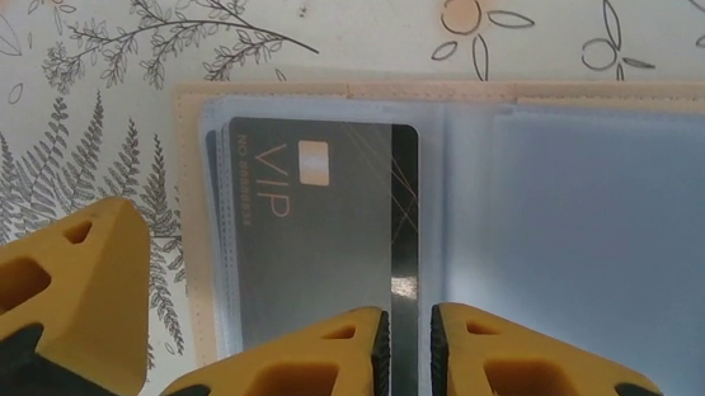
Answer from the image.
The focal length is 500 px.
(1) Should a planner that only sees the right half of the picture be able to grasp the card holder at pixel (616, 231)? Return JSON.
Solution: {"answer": "yes"}
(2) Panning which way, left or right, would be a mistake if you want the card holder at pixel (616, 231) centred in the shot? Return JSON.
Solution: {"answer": "left"}
